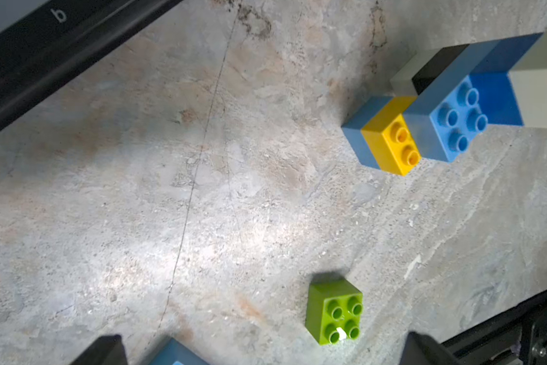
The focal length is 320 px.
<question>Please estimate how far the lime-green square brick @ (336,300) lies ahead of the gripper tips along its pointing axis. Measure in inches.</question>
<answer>3.6 inches</answer>
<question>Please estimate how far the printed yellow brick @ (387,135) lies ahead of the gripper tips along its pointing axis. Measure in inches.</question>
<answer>4.3 inches</answer>
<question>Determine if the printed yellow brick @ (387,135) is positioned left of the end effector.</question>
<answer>No</answer>
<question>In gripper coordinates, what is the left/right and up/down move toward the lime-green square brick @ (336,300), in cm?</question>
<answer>Right 4.9 centimeters / down 8.2 centimeters</answer>
